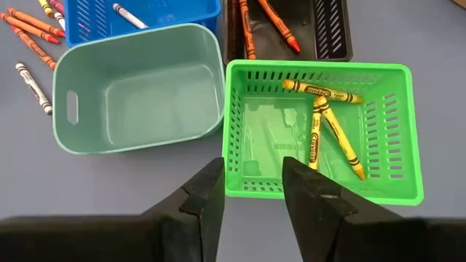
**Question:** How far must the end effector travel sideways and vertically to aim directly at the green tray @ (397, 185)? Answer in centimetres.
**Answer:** right: 12.6 cm, down: 5.5 cm

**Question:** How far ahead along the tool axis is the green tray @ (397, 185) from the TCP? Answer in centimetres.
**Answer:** 7.1 cm

